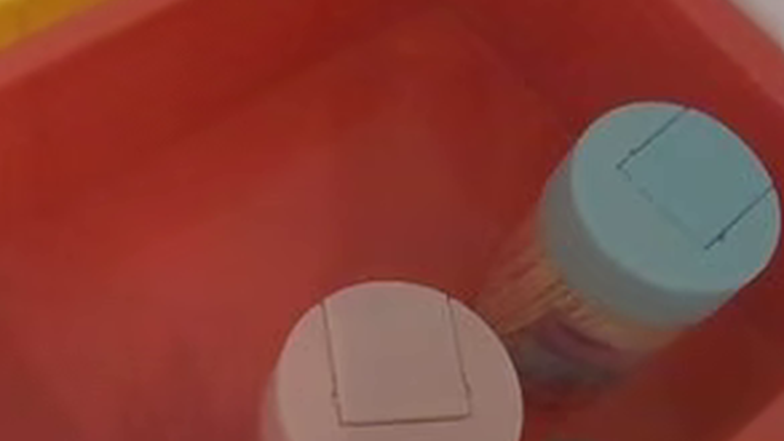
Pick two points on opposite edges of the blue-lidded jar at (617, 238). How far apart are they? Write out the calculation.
Actual size ≈ 4.6 cm
Edge pixels: (565, 162), (680, 330)
Size in pixels = sqrt((680 - 565)^2 + (330 - 162)^2) = 204 px
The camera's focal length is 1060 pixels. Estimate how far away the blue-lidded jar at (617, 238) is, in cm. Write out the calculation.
Depth = focal length * actual size / size in pixels = 1060 * 4.6 / 204 = 23.9 cm
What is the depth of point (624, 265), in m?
0.226
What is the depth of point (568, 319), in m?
0.252
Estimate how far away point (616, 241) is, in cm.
22.7
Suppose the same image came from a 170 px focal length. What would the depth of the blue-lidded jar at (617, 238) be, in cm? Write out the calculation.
Depth = focal length * actual size / size in pixels = 170 * 4.6 / 204 = 3.8 cm
